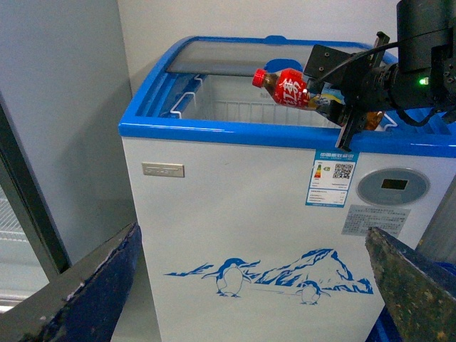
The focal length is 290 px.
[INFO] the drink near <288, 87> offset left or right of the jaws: Right by 7.1 centimeters.
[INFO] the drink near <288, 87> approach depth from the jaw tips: 29.9 centimeters.
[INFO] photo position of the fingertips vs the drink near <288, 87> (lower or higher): Lower.
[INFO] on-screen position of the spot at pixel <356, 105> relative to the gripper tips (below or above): Above.
